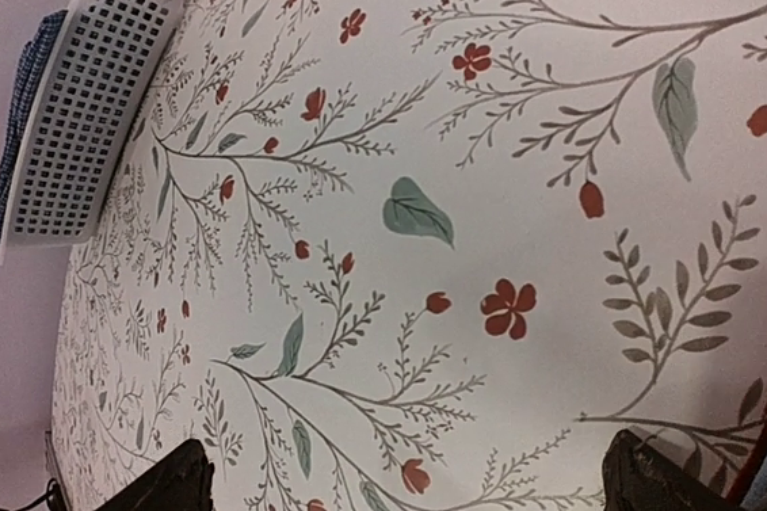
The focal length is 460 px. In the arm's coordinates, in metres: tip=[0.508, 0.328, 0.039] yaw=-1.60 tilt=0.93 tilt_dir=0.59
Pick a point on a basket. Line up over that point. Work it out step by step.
Basket: at (92, 111)
Going straight down, the gripper lands at: (481, 441)
Error right in the picture ≈ -0.342 m
Error up in the picture ≈ 0.228 m
Picture right, in the arm's axes = (cos(yaw), sin(yaw)) = (cos(-1.60), sin(-1.60)) = (-0.029, -1.000)
Picture up, in the arm's axes = (-sin(yaw), cos(yaw)) = (1.000, -0.029)
Move = error right × picture right + error up × picture up = -0.342 × (-0.029, -1.000) + 0.228 × (1.000, -0.029) = (0.238, 0.335) m
New position = tip + move = (0.508, 0.328) + (0.238, 0.335) = (0.746, 0.663) m
Length of the move = √(0.238² + 0.335²) = 0.411 m
Lined up before the move (within 0.02 m)? 0.411 ≥ 0.02, so no
